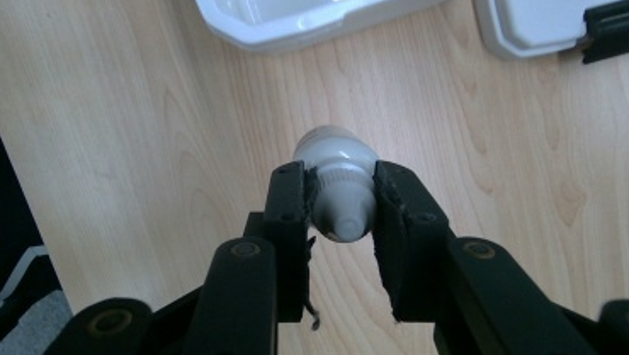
<question>From this vantage point, how far off is the spot at (366,352)?</question>
<answer>31.6 cm.</answer>
<question>Tell me by how much the spot at (141,148) is farther from the camera than the bottle located at (337,180). Answer "unknown" if you can't see it.</question>
<answer>17.1 cm.</answer>
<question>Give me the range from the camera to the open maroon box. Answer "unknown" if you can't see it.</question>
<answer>unknown</answer>
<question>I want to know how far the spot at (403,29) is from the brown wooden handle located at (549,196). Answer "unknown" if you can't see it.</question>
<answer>unknown</answer>
<question>how far away is the black latch from the camera in this shot
Answer "unknown" if you can't see it.</question>
<answer>24.6 cm.</answer>
